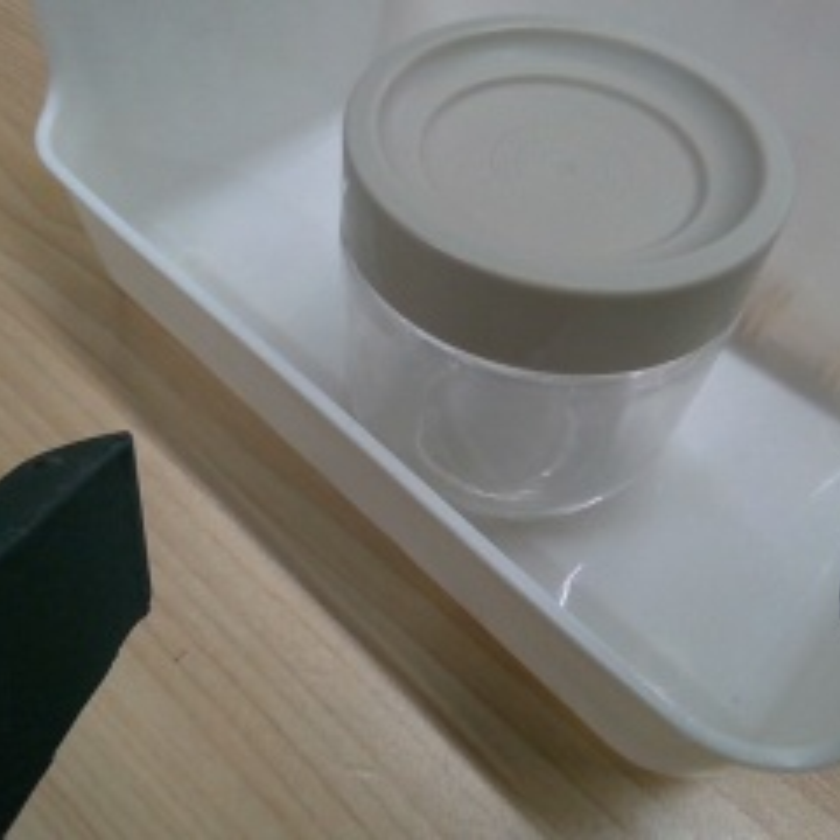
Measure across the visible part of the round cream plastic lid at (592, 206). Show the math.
Physical size ~ 6.9 cm
Edges: (345, 144), (763, 249)
Size in pixels = sqrt((763 - 345)**2 + (249 - 144)**2) = 431 px
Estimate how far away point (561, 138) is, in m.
0.141
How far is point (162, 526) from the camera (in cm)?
18.6
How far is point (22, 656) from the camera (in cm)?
6.7
